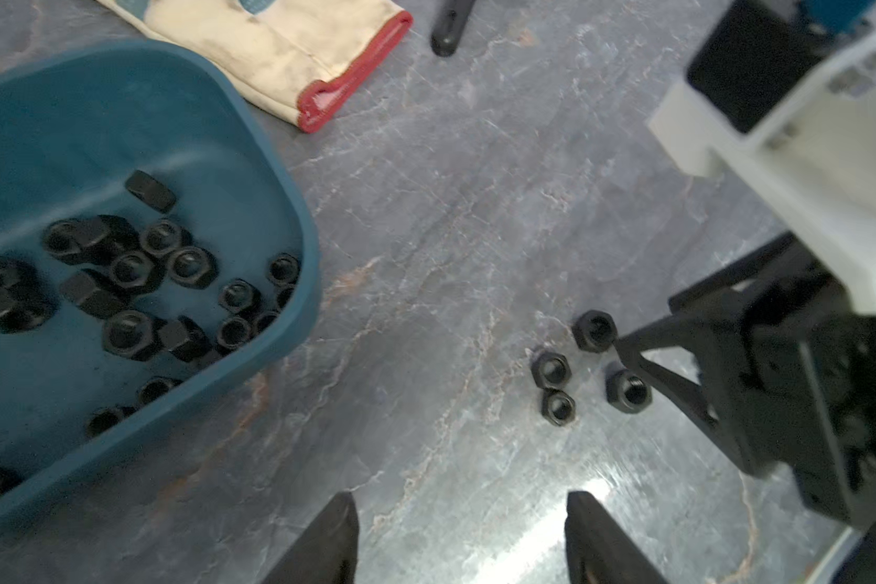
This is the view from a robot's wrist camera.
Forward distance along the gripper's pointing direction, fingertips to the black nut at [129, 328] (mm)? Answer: 103 millimeters.
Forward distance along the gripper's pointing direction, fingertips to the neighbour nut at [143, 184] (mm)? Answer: 144 millimeters.
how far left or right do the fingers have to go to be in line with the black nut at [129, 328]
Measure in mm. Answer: 177 millimeters left.
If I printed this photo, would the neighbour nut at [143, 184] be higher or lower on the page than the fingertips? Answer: Higher.
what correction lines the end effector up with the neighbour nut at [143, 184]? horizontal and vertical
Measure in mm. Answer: 176 millimeters left and 57 millimeters up.
